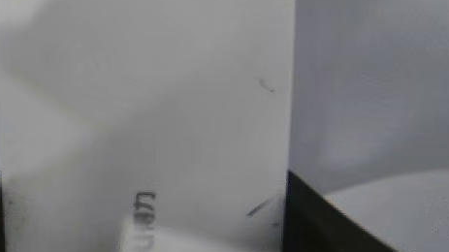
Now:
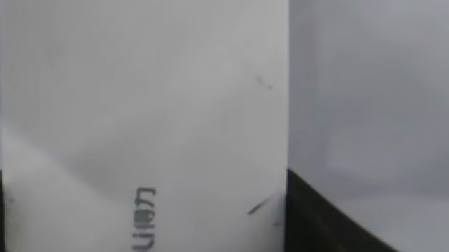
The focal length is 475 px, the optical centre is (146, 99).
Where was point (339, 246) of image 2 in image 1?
on the gripper
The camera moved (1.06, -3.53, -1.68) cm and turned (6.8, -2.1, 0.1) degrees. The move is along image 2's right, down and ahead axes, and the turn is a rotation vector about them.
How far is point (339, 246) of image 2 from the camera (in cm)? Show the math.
Same point in image 1: it moves with the camera, so can't triangulate
Estimated depth ≈ 8.0 cm
